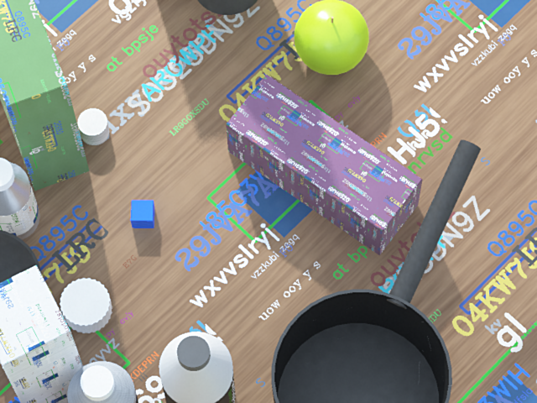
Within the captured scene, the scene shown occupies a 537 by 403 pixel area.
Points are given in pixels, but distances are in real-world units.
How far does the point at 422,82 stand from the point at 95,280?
404 mm

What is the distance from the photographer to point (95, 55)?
2033 millimetres

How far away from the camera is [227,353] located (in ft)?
5.87

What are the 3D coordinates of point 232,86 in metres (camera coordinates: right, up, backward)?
(-0.037, 0.120, -2.019)

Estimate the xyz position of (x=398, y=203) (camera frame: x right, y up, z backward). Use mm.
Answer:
(127, -2, -1892)

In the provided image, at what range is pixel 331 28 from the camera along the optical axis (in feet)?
6.44

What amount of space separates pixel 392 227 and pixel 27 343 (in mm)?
412

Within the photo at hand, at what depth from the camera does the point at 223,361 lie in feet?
5.83

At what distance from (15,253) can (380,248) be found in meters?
0.37

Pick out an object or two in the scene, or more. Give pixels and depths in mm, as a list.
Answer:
- cap [86, 306]: 1906 mm
- bottle [197, 370]: 1746 mm

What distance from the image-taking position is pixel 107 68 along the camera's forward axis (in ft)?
6.65

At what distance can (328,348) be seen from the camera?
6.272 feet

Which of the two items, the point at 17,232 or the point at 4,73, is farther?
the point at 17,232

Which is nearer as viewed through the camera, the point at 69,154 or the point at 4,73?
the point at 4,73

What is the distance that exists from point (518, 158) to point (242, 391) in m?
0.38

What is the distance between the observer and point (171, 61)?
2.03 meters

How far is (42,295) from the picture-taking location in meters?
1.72
